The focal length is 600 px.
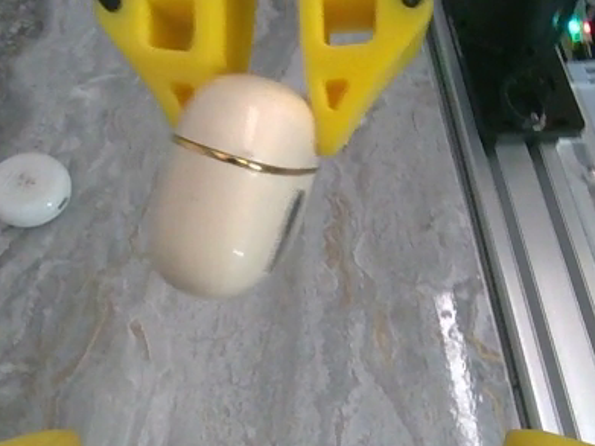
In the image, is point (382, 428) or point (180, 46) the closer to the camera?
point (180, 46)

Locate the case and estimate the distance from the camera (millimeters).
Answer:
(235, 189), 103 millimeters

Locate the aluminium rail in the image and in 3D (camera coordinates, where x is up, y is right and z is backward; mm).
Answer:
(580,271), at (-29, 167, -355)

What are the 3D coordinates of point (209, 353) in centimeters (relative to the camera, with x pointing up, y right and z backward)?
(-7.1, -4.8, -31.9)

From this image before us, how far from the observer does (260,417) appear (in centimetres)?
30.2

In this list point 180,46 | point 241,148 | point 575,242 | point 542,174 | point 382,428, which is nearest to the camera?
point 241,148

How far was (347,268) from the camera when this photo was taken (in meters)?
0.350

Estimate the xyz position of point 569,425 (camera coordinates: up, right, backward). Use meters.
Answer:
(-0.104, 0.140, -0.306)

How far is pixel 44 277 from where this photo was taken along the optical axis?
1.114ft

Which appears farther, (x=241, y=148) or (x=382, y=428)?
(x=382, y=428)

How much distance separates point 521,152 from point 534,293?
4.08 inches

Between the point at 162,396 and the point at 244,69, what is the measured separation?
0.704 ft

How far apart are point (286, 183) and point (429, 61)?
370 mm

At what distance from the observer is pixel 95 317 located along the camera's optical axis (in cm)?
32.8

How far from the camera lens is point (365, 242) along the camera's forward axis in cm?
36.0

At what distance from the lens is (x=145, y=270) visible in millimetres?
344

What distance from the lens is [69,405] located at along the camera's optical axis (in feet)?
0.989

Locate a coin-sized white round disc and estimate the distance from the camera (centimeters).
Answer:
(29, 191), 34.6 centimeters

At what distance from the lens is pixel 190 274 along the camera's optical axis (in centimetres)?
10.6

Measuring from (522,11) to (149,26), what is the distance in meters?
0.349
